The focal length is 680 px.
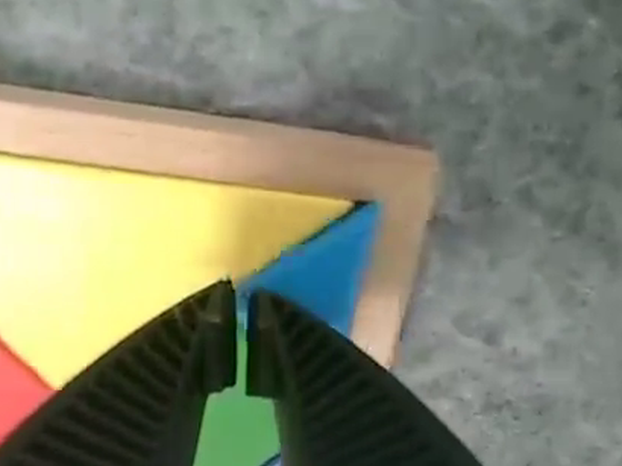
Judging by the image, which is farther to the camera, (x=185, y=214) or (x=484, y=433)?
(x=484, y=433)

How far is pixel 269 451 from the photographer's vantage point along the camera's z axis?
143mm

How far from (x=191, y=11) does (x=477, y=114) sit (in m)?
0.054

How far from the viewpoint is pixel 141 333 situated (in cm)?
11.0

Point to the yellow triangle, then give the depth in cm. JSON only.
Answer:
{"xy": [85, 243], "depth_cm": 12.4}

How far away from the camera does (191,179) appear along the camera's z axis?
12.1 centimetres

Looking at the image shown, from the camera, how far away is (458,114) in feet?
0.408

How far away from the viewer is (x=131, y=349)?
0.349 feet

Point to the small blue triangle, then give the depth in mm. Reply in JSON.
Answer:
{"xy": [319, 272], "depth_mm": 127}

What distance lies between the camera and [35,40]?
11.8cm

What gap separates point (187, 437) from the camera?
0.334ft

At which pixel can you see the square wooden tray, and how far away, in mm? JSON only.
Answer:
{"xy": [100, 128], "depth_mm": 117}

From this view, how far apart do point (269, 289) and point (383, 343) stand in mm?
26

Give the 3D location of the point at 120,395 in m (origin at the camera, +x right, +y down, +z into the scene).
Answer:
(-0.027, 0.023, 0.098)

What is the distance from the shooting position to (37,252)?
0.125 metres

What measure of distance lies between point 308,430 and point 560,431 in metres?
0.081

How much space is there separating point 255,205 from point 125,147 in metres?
0.025

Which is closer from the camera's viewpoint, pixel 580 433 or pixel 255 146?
pixel 255 146

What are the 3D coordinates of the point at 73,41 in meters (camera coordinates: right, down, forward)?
(-0.042, -0.034, 0.118)
